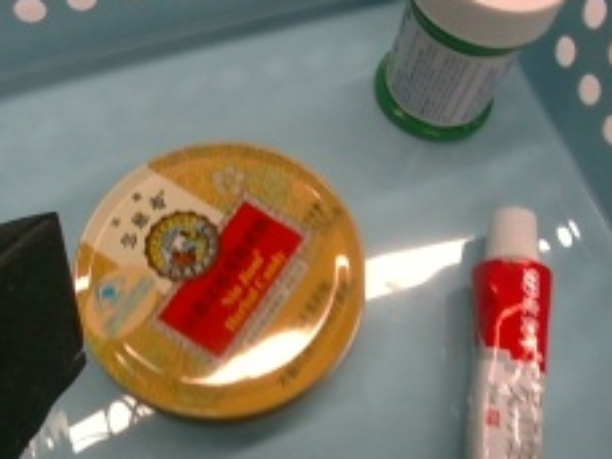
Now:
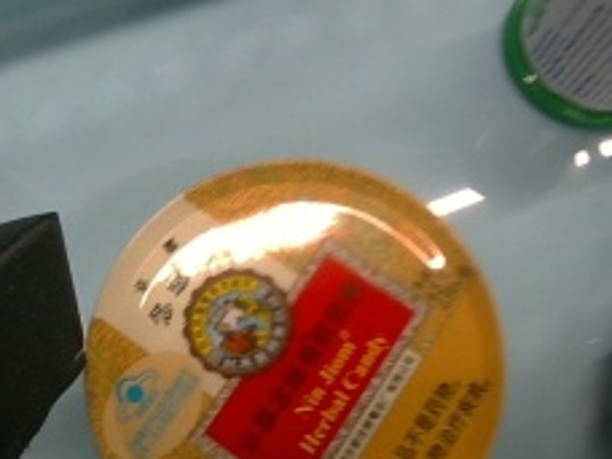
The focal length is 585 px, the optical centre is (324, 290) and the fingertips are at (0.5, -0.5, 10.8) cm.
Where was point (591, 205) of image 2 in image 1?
[441, 190]
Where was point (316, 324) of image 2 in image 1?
[236, 245]
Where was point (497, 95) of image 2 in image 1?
[374, 119]
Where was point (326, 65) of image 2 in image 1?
[251, 98]
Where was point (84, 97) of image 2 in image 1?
[73, 117]
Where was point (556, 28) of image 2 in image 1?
[402, 68]
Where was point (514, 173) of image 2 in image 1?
[387, 168]
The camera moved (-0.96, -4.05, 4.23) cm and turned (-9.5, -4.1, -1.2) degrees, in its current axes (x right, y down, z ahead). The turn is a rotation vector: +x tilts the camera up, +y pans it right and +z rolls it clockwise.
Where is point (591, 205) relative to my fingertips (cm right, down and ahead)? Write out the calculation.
Same point in image 1: (441, 190)
Lens distortion: small
Without the rotation = (441, 190) rotated by (9.5, 4.1, 1.2) degrees = (495, 87)
Shift in y = 87 - 205 = -118 px
Pixels from centre = 87 - 290 = -203 px
Depth = (focal length × move down - pixels from centre × move ahead) / shift = (585 × (-4.05) - (-203) × 4.23) / (-118) = (-2369.25 - (-858.69)) / (-118) = -1510.56 / (-118) = 12.8 cm
Right of the camera = (x - centre x) × depth / focal length = (591 - 324) × 12.8 / 585 = 5.8 cm
Down from the camera = (y - centre y) × depth / focal length = (205 - 290) × 12.8 / 585 = -1.9 cm
Offset = (right, down, depth) - fingertips = (5.8, -1.9, 12.8) - (0.5, -0.5, 10.8) = (5.3, -1.4, 2.0) cm
Would the fingertips close on that exact spot? no
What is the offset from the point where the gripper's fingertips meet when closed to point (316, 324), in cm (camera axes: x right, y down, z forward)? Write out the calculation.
Same point in image 1: (236, 245)
Lens distortion: small
Without the rotation = (236, 245) rotated by (9.5, 4.1, 1.2) degrees = (279, 145)
Shift in y = 145 - 324 = -179 px
Pixels from centre = 145 - 290 = -145 px
Depth = (focal length × move down - pixels from centre × move ahead) / shift = (585 × (-4.05) - (-145) × 4.23) / (-179) = (-2369.25 - (-613.35)) / (-179) = -1755.9 / (-179) = 9.8 cm
Right of the camera = (x - centre x) × depth / focal length = (316 - 324) × 9.8 / 585 = -0.1 cm
Down from the camera = (y - centre y) × depth / focal length = (324 - 290) × 9.8 / 585 = 0.6 cm
Offset = (right, down, depth) - fingertips = (-0.1, 0.6, 9.8) - (0.5, -0.5, 10.8) = (-0.6, 1.1, -1.0) cm
Would the fingertips close on that exact spot? yes
